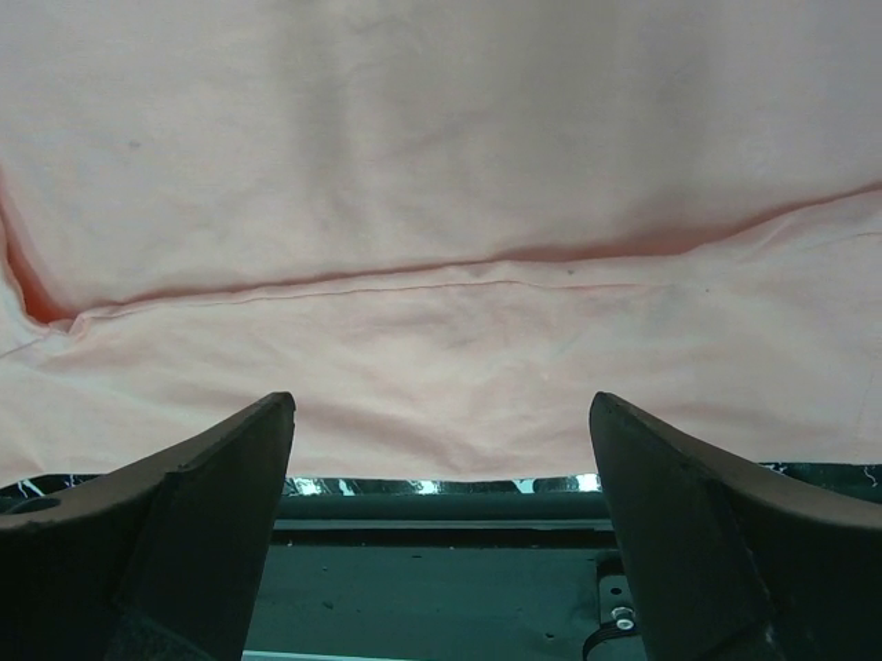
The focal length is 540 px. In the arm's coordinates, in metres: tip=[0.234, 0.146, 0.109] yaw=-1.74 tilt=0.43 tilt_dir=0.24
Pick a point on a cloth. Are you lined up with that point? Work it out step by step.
Cloth: at (438, 219)
Where the gripper would land: (483, 276)
Offset right in the image ~ -0.020 m
Offset up in the image ~ 0.025 m
Image right, in the arm's axes = (cos(yaw), sin(yaw)) = (cos(-1.74), sin(-1.74)) = (-0.168, -0.986)
Image up, in the arm's axes = (-sin(yaw), cos(yaw)) = (0.986, -0.168)
Move = offset right * image right + offset up * image up = -0.020 * (-0.168, -0.986) + 0.025 * (0.986, -0.168) = (0.028, 0.016) m
Target = tip + move = (0.234, 0.146) + (0.028, 0.016) = (0.262, 0.162) m
Distance to move = sqrt(0.028**2 + 0.016**2) = 0.032 m
Lined up (within 0.02 m)? 0.032 >= 0.02, so no
